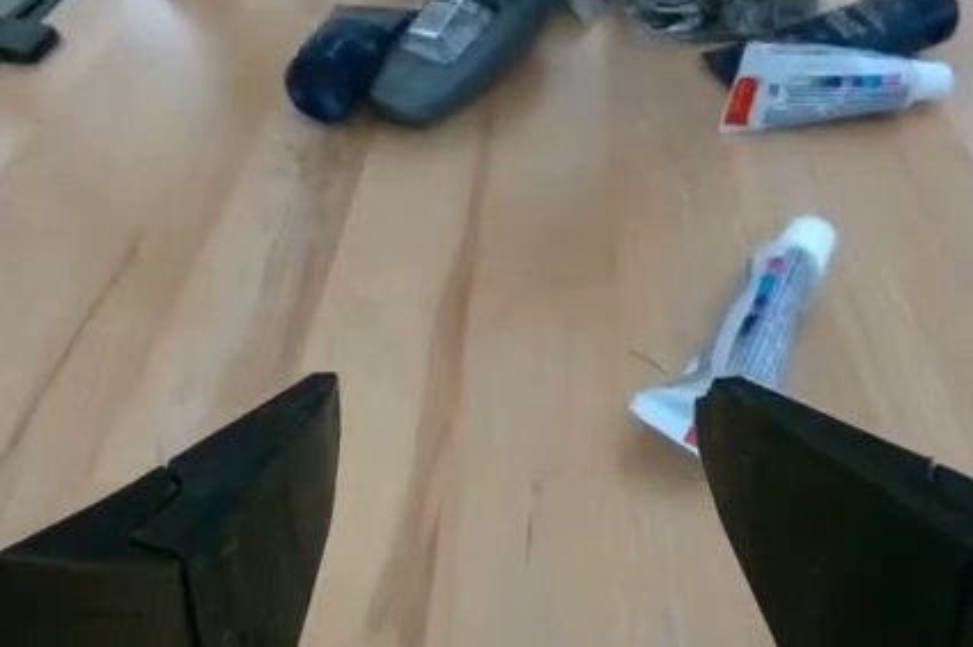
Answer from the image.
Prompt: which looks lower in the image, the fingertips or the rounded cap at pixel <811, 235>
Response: the fingertips

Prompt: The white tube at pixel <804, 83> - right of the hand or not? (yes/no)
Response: yes

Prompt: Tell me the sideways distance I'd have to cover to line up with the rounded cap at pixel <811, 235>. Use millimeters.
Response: 105 millimeters right

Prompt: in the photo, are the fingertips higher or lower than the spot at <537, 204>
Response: lower

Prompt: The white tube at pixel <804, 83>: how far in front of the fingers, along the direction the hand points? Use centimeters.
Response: approximately 20.9 centimeters

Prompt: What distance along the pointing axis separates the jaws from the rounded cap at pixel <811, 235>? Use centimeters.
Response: approximately 13.3 centimeters

